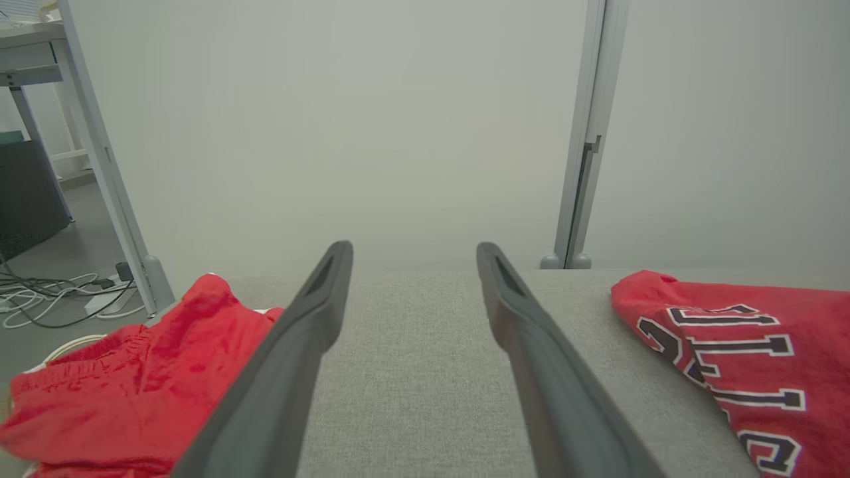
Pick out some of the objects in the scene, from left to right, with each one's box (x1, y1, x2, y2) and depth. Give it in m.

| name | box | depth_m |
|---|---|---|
| red cloth | [0, 274, 282, 478] | 0.222 |
| white power strip | [85, 289, 136, 315] | 1.003 |

